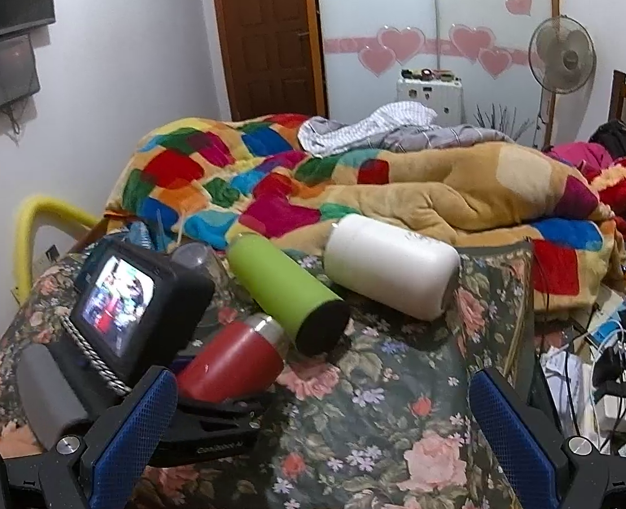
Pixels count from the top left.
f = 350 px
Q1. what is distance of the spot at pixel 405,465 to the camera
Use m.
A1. The spot at pixel 405,465 sits about 0.243 m away.

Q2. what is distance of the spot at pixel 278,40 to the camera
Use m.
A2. The spot at pixel 278,40 sits about 2.466 m away.

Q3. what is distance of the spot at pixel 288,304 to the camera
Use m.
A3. The spot at pixel 288,304 sits about 0.334 m away.

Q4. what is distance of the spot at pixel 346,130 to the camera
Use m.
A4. The spot at pixel 346,130 sits about 1.120 m away.

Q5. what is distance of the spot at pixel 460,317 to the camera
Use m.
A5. The spot at pixel 460,317 sits about 0.367 m away.

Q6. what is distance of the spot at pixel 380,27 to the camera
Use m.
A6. The spot at pixel 380,27 sits about 1.794 m away.

